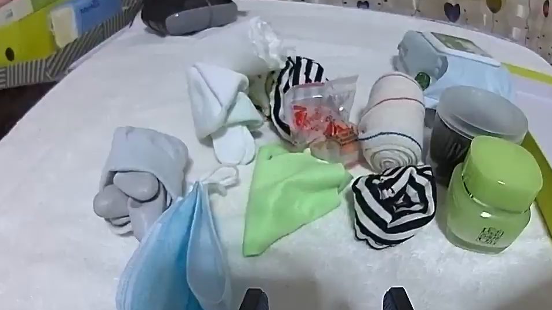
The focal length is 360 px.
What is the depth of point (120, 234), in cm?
20.3
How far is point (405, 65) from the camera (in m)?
0.351
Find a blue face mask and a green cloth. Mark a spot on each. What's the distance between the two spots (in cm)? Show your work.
Blue face mask: at (174, 283), depth ≈ 15.2 cm
Green cloth: at (293, 186), depth ≈ 21.4 cm
Difference across the image ≈ 7.0 cm
Depth difference = 21.4 - 15.2 = 6.2 cm
Distance = sqrt(difference across the image^2 + depth difference^2) = sqrt(7.0^2 + 6.2^2) = 9.4 cm
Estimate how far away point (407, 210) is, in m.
0.208
